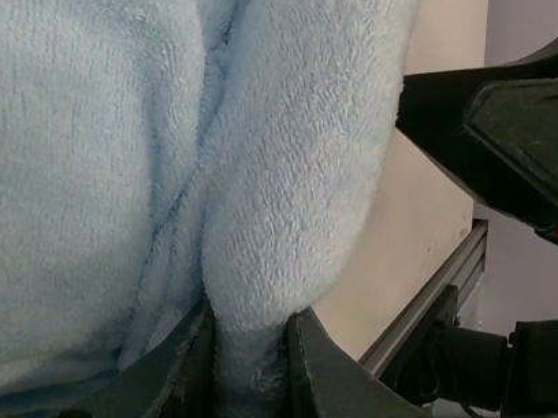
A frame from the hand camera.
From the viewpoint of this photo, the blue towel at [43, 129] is 10.5cm away.
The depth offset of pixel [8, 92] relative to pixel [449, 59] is -36.1cm.
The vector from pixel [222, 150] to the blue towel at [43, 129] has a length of 4.5cm.
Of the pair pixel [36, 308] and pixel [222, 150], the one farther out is pixel [222, 150].
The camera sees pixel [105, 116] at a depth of 11.7cm.
